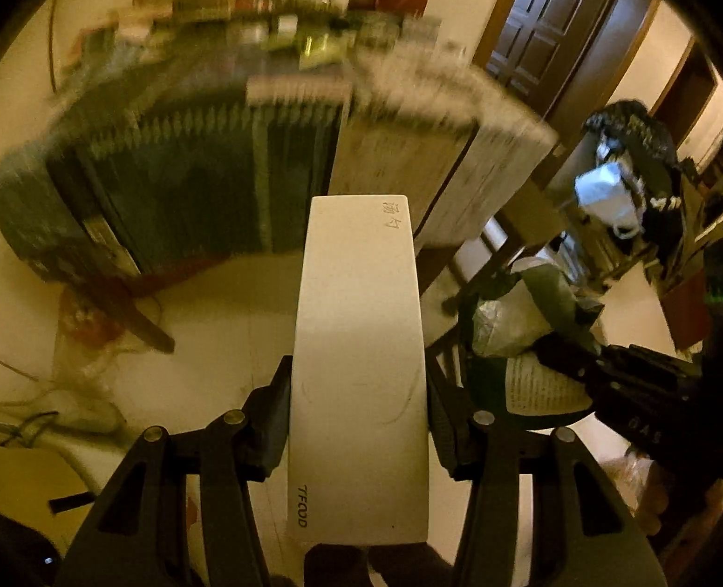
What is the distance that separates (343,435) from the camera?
0.287 ft

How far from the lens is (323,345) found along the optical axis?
103mm

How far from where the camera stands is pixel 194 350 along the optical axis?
720 millimetres

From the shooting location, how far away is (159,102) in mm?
157

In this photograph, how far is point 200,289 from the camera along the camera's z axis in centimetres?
80.4

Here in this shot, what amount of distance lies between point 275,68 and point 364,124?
0.377 feet

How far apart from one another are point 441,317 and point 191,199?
85.8 cm

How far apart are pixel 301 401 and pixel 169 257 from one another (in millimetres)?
310

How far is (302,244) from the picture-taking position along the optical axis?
347 mm

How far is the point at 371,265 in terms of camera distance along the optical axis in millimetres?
118

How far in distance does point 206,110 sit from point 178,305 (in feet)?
2.53

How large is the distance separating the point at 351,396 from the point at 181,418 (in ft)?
2.59

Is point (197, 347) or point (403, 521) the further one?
point (197, 347)

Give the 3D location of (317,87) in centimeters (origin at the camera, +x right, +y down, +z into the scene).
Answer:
(-3.5, -16.7, 18.6)

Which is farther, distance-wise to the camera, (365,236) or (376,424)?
(365,236)

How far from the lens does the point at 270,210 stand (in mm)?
282

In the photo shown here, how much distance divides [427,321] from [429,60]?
2.528 feet

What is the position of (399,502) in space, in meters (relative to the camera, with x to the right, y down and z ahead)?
(0.013, 0.071, 0.078)

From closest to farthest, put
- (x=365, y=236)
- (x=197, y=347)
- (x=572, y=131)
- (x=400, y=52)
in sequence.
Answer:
1. (x=365, y=236)
2. (x=400, y=52)
3. (x=197, y=347)
4. (x=572, y=131)

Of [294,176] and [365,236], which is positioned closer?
[365,236]

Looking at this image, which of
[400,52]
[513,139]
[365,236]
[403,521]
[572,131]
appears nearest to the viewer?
[403,521]

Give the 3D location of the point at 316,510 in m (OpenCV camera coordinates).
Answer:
(-0.015, 0.073, 0.074)

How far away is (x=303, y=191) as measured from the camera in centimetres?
26.9
